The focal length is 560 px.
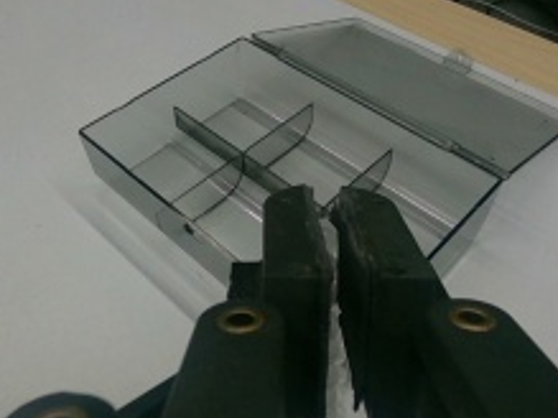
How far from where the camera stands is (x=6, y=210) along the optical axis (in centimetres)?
31.3

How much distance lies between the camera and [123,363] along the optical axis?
0.253 metres

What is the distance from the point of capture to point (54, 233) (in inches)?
11.93

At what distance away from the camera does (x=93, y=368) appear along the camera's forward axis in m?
0.252

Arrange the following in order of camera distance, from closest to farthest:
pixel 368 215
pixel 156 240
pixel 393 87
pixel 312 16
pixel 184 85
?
1. pixel 368 215
2. pixel 156 240
3. pixel 184 85
4. pixel 393 87
5. pixel 312 16

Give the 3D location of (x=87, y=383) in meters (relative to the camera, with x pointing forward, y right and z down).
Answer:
(0.247, -0.085, 0.078)

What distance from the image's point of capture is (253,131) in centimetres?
35.3

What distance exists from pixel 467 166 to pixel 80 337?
0.207 metres

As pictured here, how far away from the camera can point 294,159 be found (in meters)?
0.337

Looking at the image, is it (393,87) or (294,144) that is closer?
(294,144)

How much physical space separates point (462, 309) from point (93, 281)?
242 mm

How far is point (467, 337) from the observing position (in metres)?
0.067

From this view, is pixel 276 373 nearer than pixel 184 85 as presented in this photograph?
Yes

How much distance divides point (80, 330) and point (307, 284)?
0.711ft

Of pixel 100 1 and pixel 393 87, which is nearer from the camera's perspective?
pixel 393 87

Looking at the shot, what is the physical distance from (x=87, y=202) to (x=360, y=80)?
0.195 m

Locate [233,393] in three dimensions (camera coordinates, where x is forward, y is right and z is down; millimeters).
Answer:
(60, -5, 20)

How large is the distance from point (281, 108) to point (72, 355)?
0.198 m

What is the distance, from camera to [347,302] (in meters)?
0.088

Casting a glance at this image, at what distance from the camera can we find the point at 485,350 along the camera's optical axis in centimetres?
6.5

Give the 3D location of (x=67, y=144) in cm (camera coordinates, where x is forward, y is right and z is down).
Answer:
(35.0, -13.4, -4.1)

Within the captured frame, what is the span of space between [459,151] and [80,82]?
0.868ft

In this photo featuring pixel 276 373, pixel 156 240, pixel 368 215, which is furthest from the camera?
pixel 156 240
